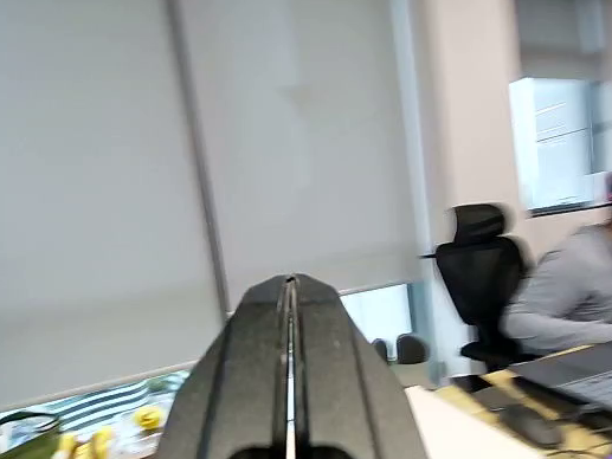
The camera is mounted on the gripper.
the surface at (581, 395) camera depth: 0.624 m
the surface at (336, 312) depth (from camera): 0.074 m
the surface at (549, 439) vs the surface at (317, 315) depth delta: 0.472 m
